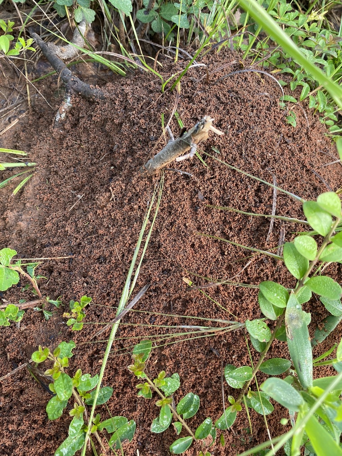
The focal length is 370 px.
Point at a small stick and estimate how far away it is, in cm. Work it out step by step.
Position in the image: (181, 145)
Opposite edges: (143, 173), (213, 120)
Apparent size = √((213 − 143)² + (173 − 120)²) = 88 px
True size ≈ 7.7 cm
Distance = focal length × true size ÷ apparent size = 370 × 7.7 ÷ 88 = 32.4 cm
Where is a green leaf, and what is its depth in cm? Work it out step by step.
Position in the image: (299, 341)
Opposite edges: (291, 293), (306, 387)
Apparent size = √((306 − 291)² + (387 − 293)²) = 95 px
True size ≈ 7.8 cm
Distance = focal length × true size ÷ apparent size = 370 × 7.8 ÷ 95 = 30.4 cm
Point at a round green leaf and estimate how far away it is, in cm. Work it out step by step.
Position in the image: (282, 393)
Opposite edges: (265, 381), (301, 405)
Apparent size = √((301 − 265)² + (405 − 381)²) = 43 px
True size ≈ 3.0 cm
Distance = focal length × true size ÷ apparent size = 370 × 3.0 ÷ 43 = 25.8 cm
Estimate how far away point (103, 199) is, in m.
0.41
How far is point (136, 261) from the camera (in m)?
0.39
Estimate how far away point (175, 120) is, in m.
0.42
